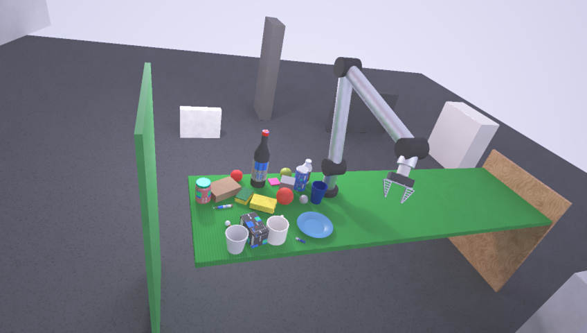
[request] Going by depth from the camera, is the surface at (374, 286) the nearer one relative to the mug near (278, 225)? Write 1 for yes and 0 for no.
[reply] 0
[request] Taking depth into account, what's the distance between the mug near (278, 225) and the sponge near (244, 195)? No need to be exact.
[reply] 0.2 meters
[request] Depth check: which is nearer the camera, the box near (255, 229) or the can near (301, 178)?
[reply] the box
